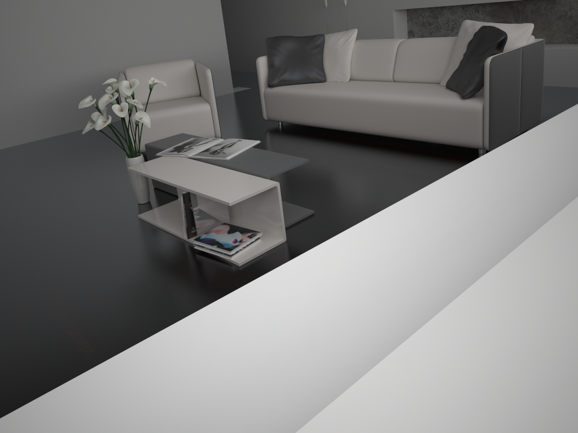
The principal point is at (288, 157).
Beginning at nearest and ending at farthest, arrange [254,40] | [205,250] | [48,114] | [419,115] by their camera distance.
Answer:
[205,250], [419,115], [48,114], [254,40]

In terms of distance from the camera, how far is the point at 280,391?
335 mm

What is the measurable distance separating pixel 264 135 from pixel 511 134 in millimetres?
2041

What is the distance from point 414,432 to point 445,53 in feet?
13.0

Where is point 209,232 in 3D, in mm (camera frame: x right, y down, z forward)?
(-405, 384, 2521)

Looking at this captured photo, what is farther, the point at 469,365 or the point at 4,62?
the point at 4,62

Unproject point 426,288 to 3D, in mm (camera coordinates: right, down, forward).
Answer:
(119, 114, 431)

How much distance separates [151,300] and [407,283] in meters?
1.83

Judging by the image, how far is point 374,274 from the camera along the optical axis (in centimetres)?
46

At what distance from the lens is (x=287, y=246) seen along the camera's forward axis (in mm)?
2398

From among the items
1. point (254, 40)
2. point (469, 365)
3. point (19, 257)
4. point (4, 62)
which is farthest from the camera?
point (254, 40)

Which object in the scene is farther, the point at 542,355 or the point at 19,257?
the point at 19,257

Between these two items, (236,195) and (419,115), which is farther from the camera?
(419,115)

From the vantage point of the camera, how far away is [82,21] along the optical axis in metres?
5.44

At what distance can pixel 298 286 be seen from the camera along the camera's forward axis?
457 mm

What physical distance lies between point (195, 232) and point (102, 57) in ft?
12.5

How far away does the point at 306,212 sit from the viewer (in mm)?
2704

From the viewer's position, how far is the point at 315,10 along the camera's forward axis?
7243mm

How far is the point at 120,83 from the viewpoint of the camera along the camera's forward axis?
2.82 metres

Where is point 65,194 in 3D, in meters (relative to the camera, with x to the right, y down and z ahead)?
(-1.58, 0.26, 3.51)

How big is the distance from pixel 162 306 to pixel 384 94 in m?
2.36

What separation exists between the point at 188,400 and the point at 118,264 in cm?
223

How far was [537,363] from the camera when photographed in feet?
0.83
